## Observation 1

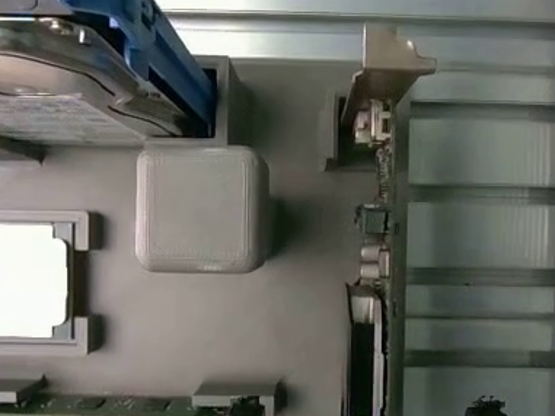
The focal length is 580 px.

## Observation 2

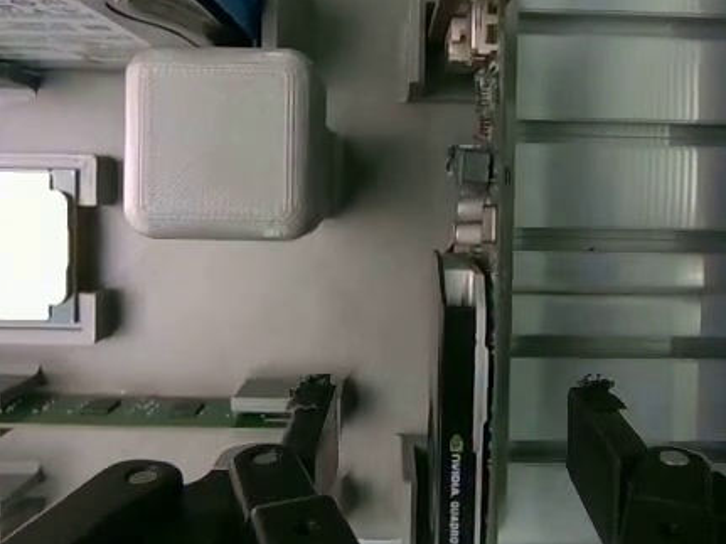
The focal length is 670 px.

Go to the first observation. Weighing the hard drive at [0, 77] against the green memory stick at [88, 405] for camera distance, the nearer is the hard drive.
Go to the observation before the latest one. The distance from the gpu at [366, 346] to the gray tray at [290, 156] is 11.1 cm.
